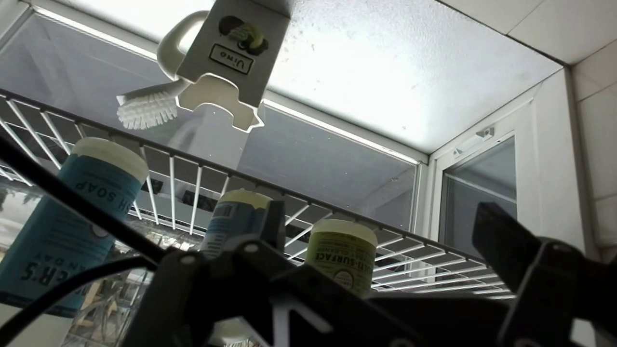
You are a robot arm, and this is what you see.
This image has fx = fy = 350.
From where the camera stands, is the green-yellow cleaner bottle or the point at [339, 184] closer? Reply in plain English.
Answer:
The green-yellow cleaner bottle is the nearer one.
